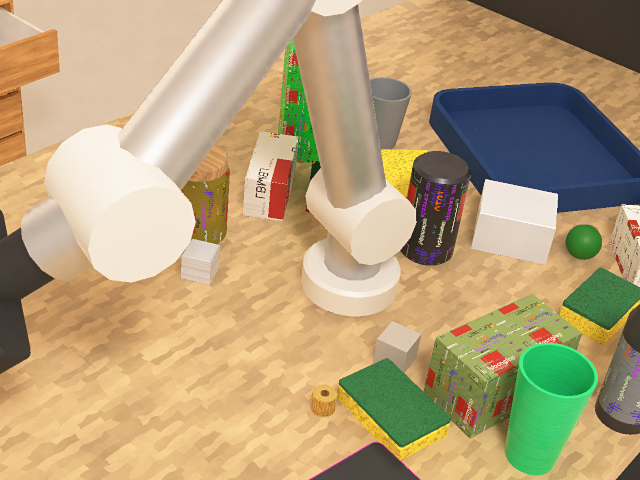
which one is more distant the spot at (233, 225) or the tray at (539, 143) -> tray at (539, 143)
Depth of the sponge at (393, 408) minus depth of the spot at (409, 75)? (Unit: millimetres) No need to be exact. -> -603
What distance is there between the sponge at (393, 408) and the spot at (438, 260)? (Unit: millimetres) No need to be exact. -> 265
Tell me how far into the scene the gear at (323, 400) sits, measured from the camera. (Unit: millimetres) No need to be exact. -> 971
